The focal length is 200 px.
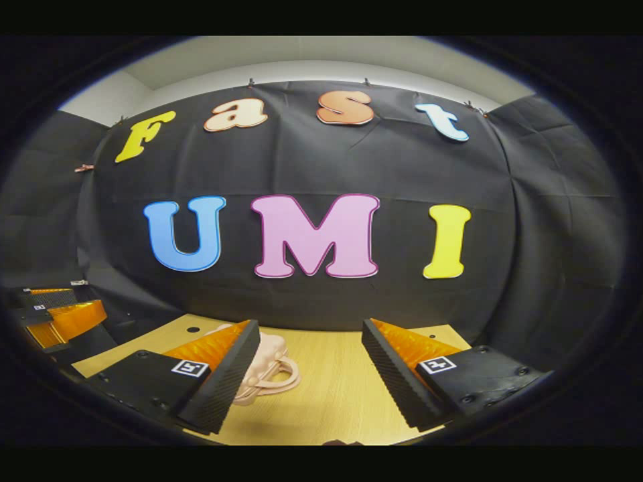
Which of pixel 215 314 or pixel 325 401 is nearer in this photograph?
pixel 325 401

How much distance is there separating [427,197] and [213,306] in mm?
894

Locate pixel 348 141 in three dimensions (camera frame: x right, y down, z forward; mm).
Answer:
(94, -369, 576)

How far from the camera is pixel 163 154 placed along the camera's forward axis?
49.5cm

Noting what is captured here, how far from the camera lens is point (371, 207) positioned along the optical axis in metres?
0.591

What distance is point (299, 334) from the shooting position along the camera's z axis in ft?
2.238

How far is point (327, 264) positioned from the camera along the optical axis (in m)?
0.621

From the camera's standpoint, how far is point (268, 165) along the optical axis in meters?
0.588

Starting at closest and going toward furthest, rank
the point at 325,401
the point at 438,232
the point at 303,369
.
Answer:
the point at 325,401
the point at 303,369
the point at 438,232

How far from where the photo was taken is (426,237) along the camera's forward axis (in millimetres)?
603

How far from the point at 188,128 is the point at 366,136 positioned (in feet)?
2.200

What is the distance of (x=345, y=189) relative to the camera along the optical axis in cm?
59.2

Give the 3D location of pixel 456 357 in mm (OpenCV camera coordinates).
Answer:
(71, 63, 64)

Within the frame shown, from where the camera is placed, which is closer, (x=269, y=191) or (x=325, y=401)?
(x=325, y=401)

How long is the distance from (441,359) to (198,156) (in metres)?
0.841

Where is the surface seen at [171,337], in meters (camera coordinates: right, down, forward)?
(-0.599, 0.429, 0.538)

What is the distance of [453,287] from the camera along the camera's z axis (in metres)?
0.627

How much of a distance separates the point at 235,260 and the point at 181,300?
0.346 metres

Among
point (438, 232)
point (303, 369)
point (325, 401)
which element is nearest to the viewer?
point (325, 401)

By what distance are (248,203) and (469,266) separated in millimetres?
844

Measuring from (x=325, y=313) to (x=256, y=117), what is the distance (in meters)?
0.839

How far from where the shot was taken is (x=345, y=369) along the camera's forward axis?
0.482 m

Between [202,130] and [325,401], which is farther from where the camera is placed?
[202,130]
